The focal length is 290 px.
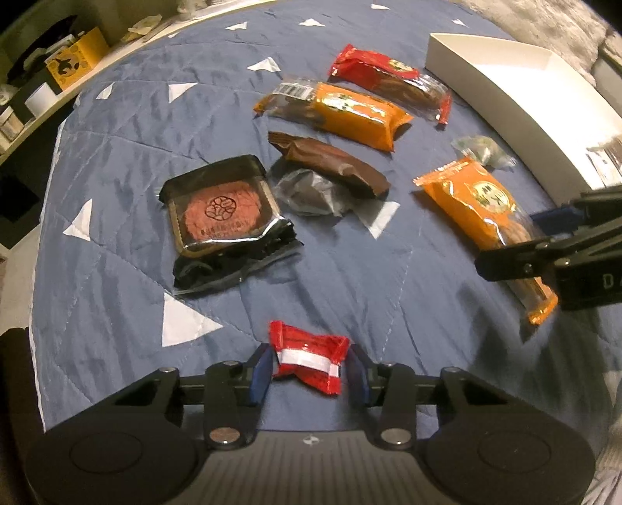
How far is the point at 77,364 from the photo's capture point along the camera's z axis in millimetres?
148

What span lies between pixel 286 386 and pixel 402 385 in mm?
82

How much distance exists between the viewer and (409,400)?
0.251 feet

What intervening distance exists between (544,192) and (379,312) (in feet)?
0.684

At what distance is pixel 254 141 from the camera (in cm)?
21.4

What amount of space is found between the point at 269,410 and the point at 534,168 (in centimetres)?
29.8

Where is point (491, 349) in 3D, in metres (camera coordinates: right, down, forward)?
(0.116, 0.041, 0.155)

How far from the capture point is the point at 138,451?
48 mm

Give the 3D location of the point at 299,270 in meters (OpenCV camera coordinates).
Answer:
(-0.006, -0.008, 0.177)

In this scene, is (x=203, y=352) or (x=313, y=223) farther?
(x=313, y=223)

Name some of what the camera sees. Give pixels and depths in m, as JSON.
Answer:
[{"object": "black mooncake tray packet", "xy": [222, 210], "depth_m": 0.165}, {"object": "red packet", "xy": [389, 78], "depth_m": 0.224}, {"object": "quilt", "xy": [116, 136], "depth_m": 0.226}, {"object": "brown packet", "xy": [331, 163], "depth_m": 0.172}]

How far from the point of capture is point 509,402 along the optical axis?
0.067m

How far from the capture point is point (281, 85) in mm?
209

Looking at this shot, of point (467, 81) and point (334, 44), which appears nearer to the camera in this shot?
point (467, 81)

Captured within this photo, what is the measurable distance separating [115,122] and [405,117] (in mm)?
306

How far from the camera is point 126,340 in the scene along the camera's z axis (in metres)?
0.155

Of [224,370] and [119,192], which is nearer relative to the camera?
[224,370]

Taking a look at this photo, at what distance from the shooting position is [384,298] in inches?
6.72
